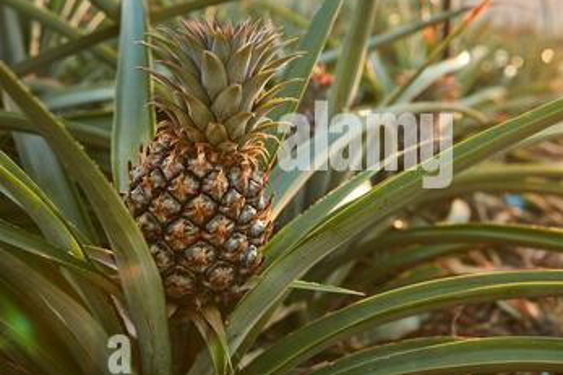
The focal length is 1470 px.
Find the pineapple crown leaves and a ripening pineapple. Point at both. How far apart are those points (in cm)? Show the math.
Pineapple crown leaves: pixel (219, 81), depth ~ 121.9 cm
Ripening pineapple: pixel (210, 158), depth ~ 124.4 cm
Gap across the image ~ 6.4 cm
Depth gap = 124.4 - 121.9 = 2.5 cm
Distance = sqrt(gap across the image**2 + depth gap**2) = sqrt(6.4**2 + 2.5**2) = 6.9 cm
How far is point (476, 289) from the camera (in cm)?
131.3
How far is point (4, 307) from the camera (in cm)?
129.8
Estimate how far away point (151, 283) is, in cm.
122.3
